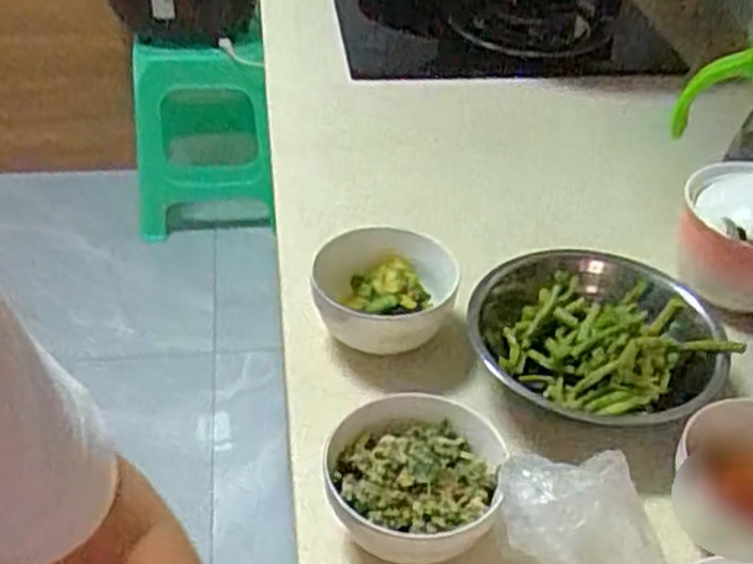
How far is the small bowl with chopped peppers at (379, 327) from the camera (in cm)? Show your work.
Endpoints: (309, 280), (460, 280)
Actual size ≈ 11.5 cm
Size in the image = 460 − 309 = 151 px
Focal length ≈ 840 px
Distance = focal length × actual size / size in the image = 840 × 11.5 / 151 = 64.0 cm
